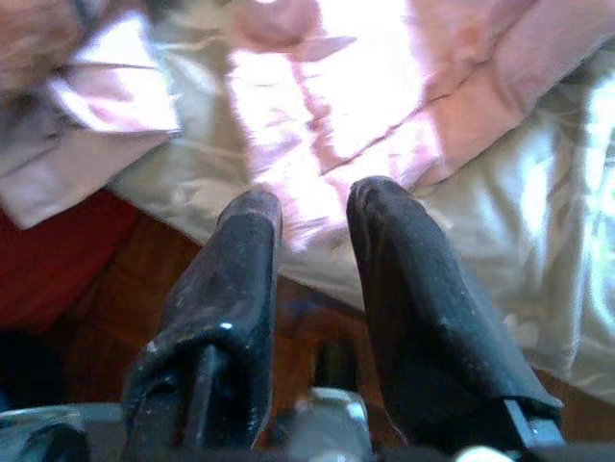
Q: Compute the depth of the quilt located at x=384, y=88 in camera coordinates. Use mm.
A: Its depth is about 255 millimetres.
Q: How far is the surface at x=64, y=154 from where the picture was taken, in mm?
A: Its depth is about 289 millimetres.
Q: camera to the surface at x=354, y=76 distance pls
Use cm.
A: I'd say 24.9 centimetres.
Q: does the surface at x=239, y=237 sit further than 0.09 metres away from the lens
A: No
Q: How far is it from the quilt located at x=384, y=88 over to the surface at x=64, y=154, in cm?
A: Estimated: 24.1 centimetres.
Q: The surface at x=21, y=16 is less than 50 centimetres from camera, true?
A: Yes
